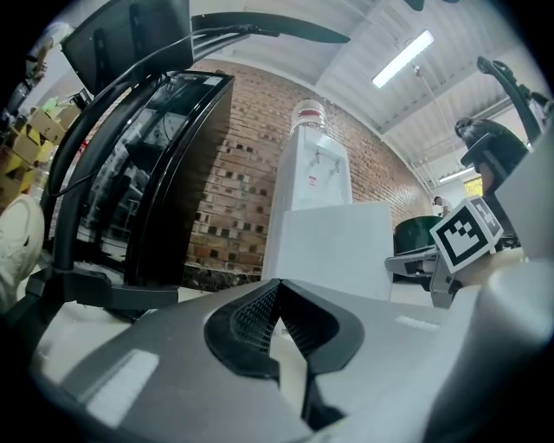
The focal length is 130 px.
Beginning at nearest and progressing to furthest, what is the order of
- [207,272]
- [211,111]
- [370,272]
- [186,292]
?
1. [370,272]
2. [211,111]
3. [186,292]
4. [207,272]

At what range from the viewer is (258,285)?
9.5cm

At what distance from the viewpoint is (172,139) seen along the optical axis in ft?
0.95

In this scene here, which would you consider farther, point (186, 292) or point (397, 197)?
point (397, 197)

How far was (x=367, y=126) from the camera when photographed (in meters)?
1.74

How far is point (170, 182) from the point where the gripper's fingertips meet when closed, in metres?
0.41

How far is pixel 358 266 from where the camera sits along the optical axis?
0.26 metres

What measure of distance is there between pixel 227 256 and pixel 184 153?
53.1 cm

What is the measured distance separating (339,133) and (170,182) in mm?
1707

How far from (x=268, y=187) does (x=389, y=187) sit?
181.0 cm

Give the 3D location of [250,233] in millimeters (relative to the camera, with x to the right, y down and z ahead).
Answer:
(-163, 79, 742)

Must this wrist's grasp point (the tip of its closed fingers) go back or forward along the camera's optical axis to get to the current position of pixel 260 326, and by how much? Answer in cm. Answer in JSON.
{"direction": "back", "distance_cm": 2.9}

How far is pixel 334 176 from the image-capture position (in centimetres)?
56.5

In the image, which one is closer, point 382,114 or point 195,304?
point 195,304

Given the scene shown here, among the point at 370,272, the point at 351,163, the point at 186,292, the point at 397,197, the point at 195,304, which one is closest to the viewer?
the point at 195,304

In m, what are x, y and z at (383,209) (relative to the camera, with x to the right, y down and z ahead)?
(0.245, -0.023, 0.259)

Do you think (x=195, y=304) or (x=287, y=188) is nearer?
(x=195, y=304)

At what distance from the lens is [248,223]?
0.75 metres

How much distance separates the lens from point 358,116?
1703 mm

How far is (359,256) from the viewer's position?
265mm

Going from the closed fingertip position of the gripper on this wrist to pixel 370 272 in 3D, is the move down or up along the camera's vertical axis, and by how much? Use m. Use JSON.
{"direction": "down", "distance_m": 0.066}

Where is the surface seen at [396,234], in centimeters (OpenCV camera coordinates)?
(144.4, 19.0, 127.3)

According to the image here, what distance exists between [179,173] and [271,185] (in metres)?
0.57

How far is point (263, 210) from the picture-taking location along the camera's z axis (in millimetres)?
797

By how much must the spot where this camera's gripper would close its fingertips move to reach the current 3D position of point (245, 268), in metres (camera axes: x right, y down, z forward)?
(-0.194, 0.222, 0.581)

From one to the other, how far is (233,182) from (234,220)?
0.23 meters

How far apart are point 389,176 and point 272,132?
1868 millimetres
